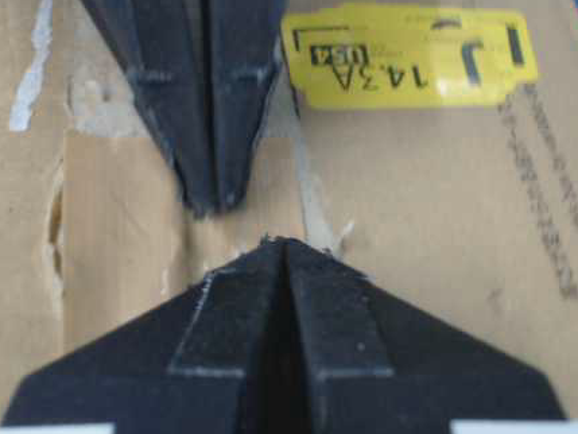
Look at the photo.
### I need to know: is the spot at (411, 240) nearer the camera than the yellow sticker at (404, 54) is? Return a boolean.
true

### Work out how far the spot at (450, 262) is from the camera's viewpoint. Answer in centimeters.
approx. 17.9cm

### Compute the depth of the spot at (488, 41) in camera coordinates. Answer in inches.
approx. 8.7in

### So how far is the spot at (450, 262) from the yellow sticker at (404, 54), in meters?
approx. 0.060m

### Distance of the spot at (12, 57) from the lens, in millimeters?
approx. 202mm

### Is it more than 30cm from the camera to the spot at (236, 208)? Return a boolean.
false

